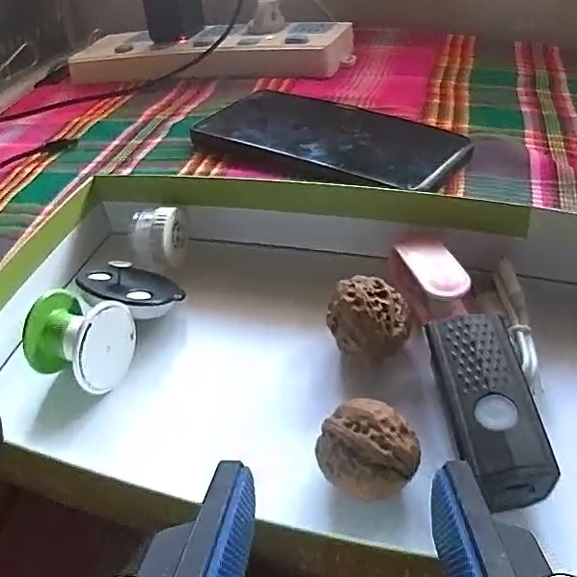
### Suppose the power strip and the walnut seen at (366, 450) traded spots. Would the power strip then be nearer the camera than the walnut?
yes

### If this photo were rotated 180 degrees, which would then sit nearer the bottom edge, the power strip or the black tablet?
the power strip

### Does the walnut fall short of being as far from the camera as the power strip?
yes

